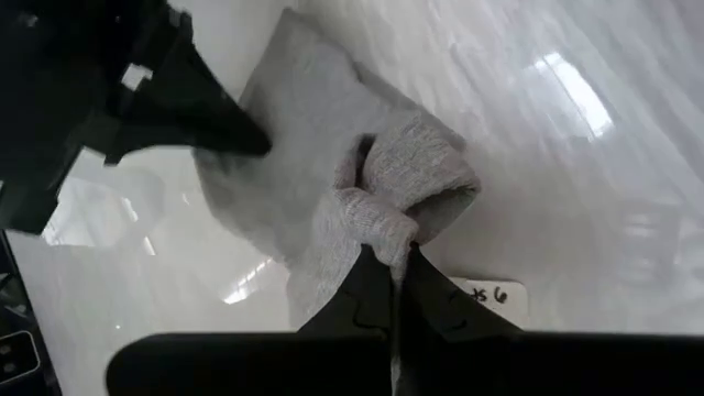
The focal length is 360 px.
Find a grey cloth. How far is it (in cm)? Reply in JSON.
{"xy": [331, 116], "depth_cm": 19.7}
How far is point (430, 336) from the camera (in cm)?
6.3
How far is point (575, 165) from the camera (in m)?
0.150
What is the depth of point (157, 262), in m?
0.280
